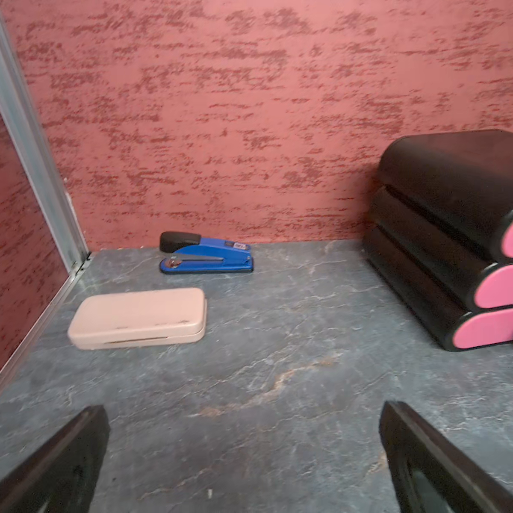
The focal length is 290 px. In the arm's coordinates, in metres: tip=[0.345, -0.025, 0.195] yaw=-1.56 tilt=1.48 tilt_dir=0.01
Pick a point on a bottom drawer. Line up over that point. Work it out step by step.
Bottom drawer: at (460, 328)
Going straight down, the gripper lands: below the picture
Gap right in the picture ≈ 0.229 m
Gap up in the picture ≈ 0.169 m
Picture right, in the arm's axes = (cos(yaw), sin(yaw)) = (cos(-1.56), sin(-1.56)) = (0.011, -1.000)
Picture up, in the arm's axes = (-sin(yaw), cos(yaw)) = (1.000, 0.011)
Move = gap right · picture right + gap up · picture up = 0.229 · (0.011, -1.000) + 0.169 · (1.000, 0.011) = (0.172, -0.227) m
Goal = tip + move = (0.345, -0.025) + (0.172, -0.227) = (0.517, -0.252) m
Distance to move = √(0.172² + (-0.227)²) = 0.285 m
Lined up before the move (within 0.02 m)? 0.285 ≥ 0.02, so no
